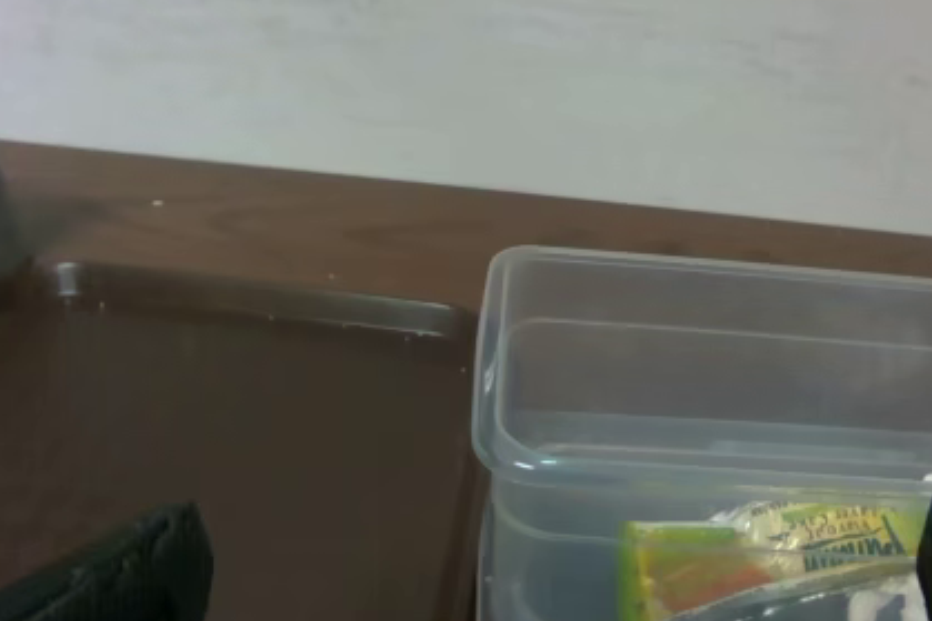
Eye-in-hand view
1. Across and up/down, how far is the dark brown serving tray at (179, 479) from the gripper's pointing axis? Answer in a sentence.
To line the gripper up with the dark brown serving tray at (179, 479) in its own frame, it should move 16.0cm to the left and 12.8cm down.
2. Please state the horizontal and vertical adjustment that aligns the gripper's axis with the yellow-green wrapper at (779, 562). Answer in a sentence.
The sideways and vertical offset from the gripper's axis to the yellow-green wrapper at (779, 562) is 8.6cm to the right and 13.2cm down.
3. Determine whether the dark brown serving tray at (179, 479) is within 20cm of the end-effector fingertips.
no
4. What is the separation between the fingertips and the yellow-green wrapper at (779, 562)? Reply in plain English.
Straight-line range from the fingertips to the yellow-green wrapper at (779, 562): 20.6cm.
